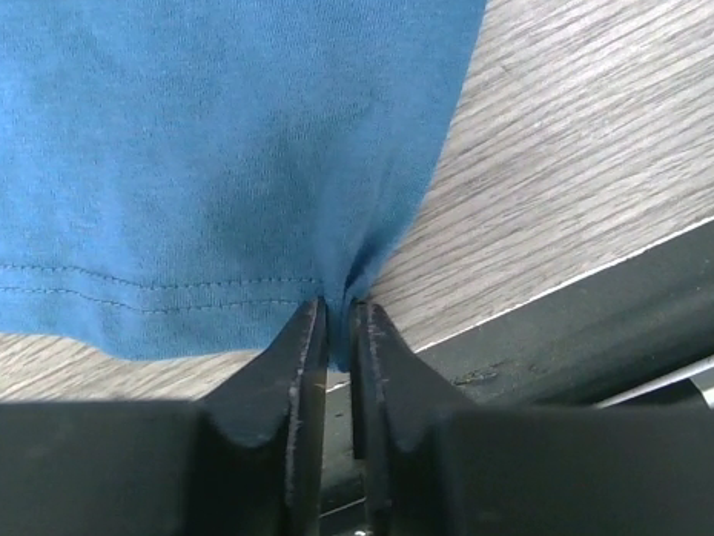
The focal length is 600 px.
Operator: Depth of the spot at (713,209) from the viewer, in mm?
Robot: 139 millimetres or so.
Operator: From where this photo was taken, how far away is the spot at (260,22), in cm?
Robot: It's 13.1 centimetres away.
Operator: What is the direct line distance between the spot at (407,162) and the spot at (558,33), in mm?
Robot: approx 43 millimetres
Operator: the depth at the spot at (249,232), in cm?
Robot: The depth is 14.7 centimetres.
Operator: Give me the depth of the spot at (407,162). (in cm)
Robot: It's roughly 13.8 centimetres from the lens.
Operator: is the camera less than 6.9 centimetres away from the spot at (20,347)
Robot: Nope.
